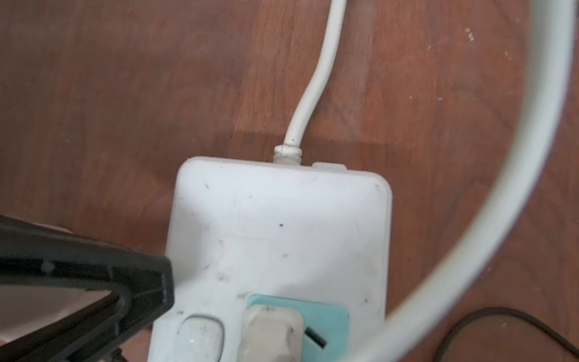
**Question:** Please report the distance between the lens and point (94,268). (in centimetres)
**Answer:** 8.8

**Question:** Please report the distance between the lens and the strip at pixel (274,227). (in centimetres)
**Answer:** 11.3

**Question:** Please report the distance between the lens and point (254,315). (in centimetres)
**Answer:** 9.7

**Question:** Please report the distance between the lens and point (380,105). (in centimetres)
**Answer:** 15.2

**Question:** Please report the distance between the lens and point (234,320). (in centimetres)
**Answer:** 10.5

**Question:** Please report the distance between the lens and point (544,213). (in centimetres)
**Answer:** 13.4

